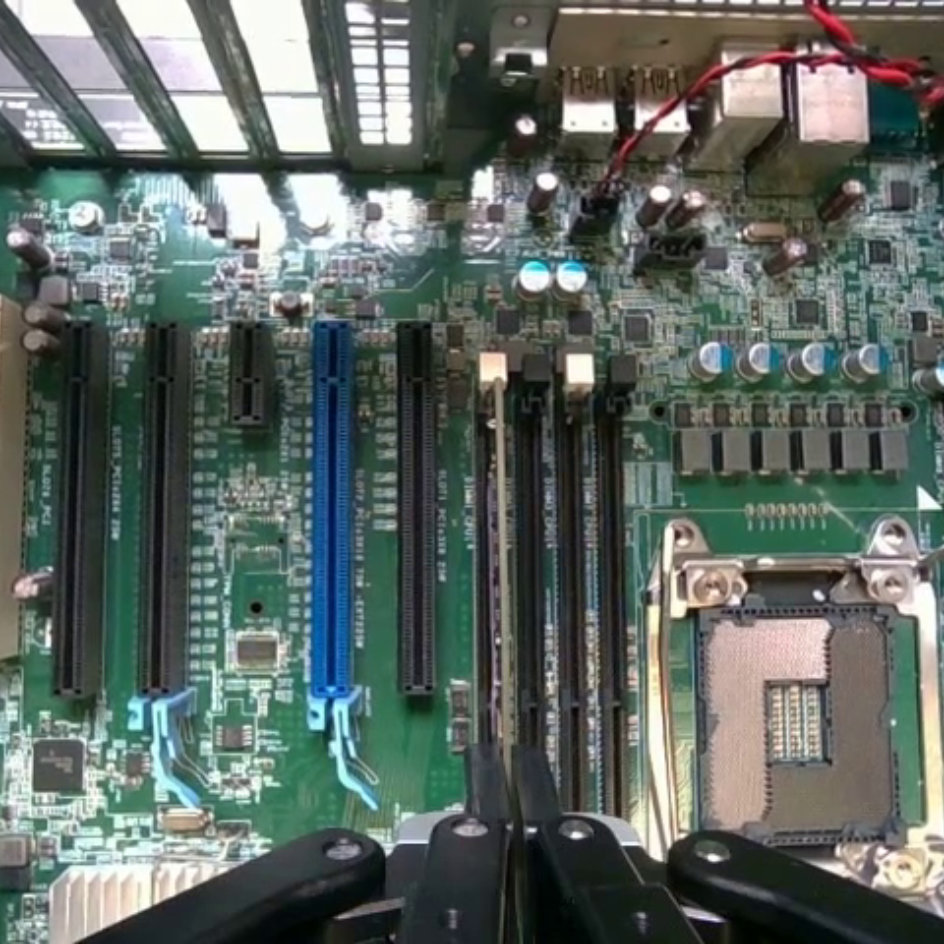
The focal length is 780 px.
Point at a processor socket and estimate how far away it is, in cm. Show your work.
Location: (797, 718)
Edges: (793, 609), (797, 843)
Apparent size = sqrt((797 - 793)**2 + (843 - 609)**2) = 234 px
Actual size ~ 5.8 cm
Depth = focal length * actual size / apparent size = 780 * 5.8 / 234 = 19.3 cm
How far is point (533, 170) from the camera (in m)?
0.204
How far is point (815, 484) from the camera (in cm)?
20.0
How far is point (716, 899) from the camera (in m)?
0.088
